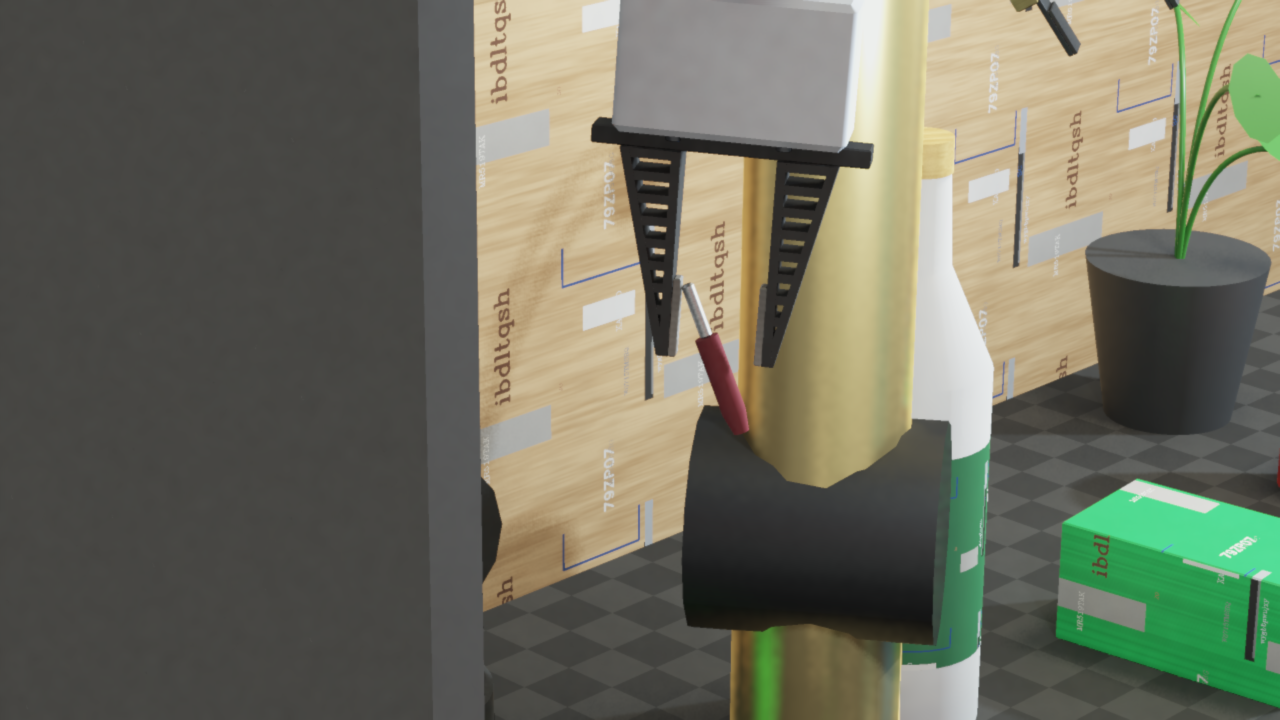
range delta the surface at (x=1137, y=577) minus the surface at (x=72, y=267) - 62 cm
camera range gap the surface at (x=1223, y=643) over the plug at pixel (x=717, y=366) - 60 cm
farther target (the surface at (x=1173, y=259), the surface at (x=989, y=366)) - The surface at (x=1173, y=259)
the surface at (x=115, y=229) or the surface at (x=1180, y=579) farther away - The surface at (x=1180, y=579)
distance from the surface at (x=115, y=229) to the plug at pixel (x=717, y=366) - 19 cm
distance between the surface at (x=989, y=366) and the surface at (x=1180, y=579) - 18 cm
